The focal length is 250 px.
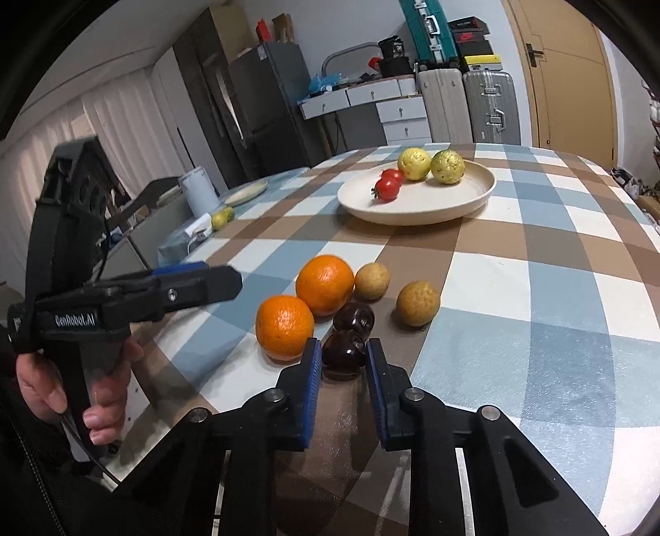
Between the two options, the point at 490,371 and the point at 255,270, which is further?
the point at 255,270

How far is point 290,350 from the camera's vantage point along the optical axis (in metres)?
0.131

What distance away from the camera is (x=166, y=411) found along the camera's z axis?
133 mm

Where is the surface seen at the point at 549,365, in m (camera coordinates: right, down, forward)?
(0.104, 0.041, 0.090)

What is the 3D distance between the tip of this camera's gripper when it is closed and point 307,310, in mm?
33

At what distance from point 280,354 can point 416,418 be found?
87mm

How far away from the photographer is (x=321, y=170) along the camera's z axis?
0.494m

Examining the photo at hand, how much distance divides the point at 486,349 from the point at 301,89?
7.232 feet

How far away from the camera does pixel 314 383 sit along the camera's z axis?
0.087m

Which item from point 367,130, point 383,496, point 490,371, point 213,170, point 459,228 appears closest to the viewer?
point 383,496

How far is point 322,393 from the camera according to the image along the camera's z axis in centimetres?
12.2

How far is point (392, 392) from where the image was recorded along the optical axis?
0.077m

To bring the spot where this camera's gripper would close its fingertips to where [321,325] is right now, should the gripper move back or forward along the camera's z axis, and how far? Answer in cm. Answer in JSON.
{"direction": "forward", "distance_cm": 3.0}

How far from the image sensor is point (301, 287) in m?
0.150

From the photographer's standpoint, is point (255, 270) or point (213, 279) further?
point (255, 270)

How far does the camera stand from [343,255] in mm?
216

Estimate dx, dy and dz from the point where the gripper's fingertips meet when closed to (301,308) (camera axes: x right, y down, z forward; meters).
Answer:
(-0.023, -0.024, 0.008)

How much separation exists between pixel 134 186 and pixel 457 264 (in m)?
3.257

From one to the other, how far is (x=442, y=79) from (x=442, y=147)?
3.848 feet

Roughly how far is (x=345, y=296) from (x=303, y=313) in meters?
0.030

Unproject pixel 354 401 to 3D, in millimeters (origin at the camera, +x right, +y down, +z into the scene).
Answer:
(6, 57, 114)

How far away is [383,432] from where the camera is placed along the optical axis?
0.063 meters

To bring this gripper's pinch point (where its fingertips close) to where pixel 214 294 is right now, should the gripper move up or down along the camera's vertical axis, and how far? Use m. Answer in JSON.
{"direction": "up", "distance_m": 0.031}

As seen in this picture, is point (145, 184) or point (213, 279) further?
point (145, 184)

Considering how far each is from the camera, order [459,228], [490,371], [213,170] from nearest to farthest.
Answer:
[490,371] < [459,228] < [213,170]

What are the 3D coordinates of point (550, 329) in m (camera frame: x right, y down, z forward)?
(0.116, 0.025, 0.104)

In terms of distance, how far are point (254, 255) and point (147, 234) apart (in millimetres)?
999
